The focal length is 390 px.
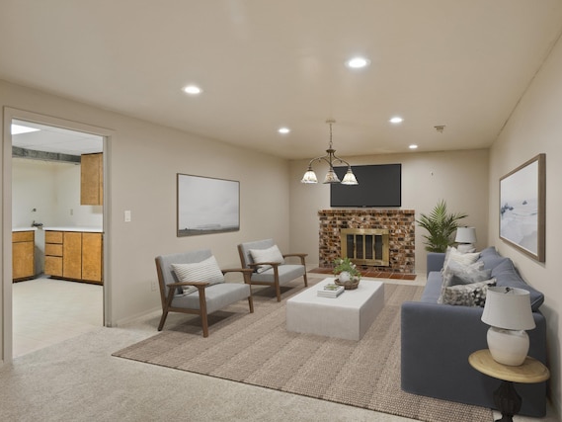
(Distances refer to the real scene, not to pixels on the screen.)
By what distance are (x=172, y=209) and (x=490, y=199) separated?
5269 mm

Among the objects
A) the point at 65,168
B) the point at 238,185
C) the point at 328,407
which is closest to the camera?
the point at 328,407

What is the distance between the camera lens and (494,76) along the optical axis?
3159 mm

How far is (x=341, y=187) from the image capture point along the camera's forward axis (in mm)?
8109

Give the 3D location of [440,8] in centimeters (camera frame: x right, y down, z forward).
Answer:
(87, -111, 211)

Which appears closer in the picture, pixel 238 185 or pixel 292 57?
pixel 292 57

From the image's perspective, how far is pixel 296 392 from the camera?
274 centimetres

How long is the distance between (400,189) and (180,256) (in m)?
4.83

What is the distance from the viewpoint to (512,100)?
3826 mm

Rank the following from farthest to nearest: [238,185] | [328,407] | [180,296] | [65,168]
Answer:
[65,168], [238,185], [180,296], [328,407]

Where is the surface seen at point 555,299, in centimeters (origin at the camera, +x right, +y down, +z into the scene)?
(178, 58, 246)

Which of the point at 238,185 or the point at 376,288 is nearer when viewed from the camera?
the point at 376,288

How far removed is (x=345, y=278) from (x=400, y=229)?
342cm

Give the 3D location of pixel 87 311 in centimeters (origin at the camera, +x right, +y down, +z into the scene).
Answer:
(-245, 127, 501)

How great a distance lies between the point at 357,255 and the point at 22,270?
6.19m

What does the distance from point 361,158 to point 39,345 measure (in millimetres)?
6177

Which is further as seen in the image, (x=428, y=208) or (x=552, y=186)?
(x=428, y=208)

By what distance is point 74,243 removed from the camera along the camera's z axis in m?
6.82

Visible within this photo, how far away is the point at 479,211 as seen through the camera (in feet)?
23.1

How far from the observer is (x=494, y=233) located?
595 centimetres

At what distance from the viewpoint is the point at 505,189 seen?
14.7 feet

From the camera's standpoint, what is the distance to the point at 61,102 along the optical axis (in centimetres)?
384

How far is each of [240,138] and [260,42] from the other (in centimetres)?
350
